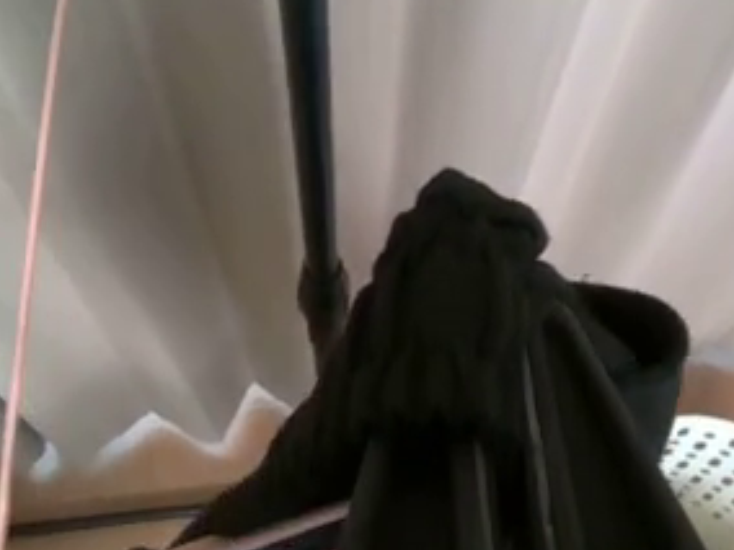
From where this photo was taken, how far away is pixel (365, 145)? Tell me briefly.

Maybe 0.842 m.

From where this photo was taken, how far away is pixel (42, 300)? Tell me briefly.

Maybe 0.970 m.

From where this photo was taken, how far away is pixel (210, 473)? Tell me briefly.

Maybe 1.326 m.

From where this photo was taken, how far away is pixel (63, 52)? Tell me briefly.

Maybe 0.647 m.

